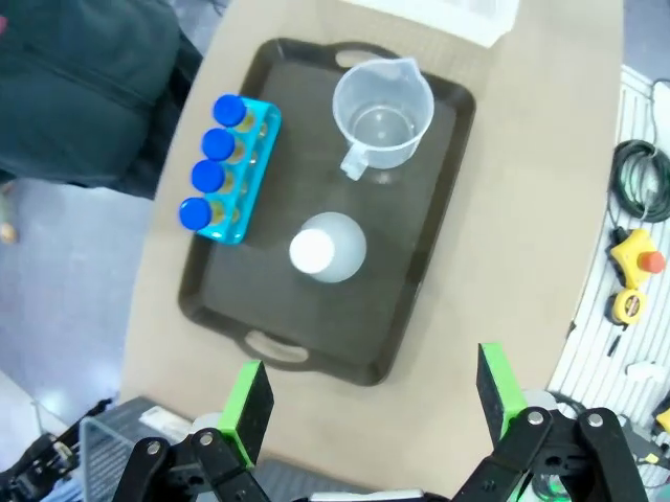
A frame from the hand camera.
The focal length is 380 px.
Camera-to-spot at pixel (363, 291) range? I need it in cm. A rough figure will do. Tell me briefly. Depth: 47 cm.
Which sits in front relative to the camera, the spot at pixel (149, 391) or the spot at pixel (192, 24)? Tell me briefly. It's the spot at pixel (149, 391).
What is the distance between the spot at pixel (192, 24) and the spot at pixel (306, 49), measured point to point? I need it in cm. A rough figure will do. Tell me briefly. It's about 131 cm.
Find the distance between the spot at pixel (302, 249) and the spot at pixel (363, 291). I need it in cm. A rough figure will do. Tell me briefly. Estimated: 16 cm.
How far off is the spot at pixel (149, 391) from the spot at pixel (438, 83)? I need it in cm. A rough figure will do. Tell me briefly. 60 cm
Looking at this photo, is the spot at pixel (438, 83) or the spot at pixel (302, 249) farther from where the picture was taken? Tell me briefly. The spot at pixel (438, 83) sits farther back.
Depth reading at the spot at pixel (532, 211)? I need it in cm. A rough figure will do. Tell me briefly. Estimated at 44 cm.
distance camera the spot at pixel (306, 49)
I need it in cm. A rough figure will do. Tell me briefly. It's about 44 cm away.
